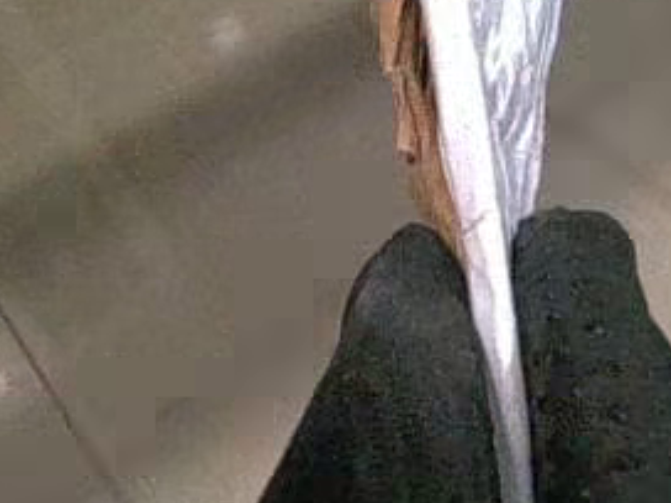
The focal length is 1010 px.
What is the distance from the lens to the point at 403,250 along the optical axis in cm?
8.8

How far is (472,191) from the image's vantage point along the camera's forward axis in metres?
0.08

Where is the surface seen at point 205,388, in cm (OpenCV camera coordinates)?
(-11.5, 12.2, 91.7)

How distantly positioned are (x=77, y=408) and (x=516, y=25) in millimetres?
886

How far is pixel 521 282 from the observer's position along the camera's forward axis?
0.262ft

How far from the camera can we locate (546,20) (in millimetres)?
113

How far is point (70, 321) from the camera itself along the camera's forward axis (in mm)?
991

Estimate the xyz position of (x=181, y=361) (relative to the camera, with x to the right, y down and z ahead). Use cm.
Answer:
(-14.1, 10.0, 93.6)

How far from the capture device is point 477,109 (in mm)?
86

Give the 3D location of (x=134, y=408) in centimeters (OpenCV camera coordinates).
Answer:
(-18.0, 14.0, 92.4)

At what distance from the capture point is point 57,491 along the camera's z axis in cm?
89.7

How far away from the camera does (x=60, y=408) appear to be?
94.2cm

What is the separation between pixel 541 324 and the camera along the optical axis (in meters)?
0.07

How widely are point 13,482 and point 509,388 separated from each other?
2.987 ft
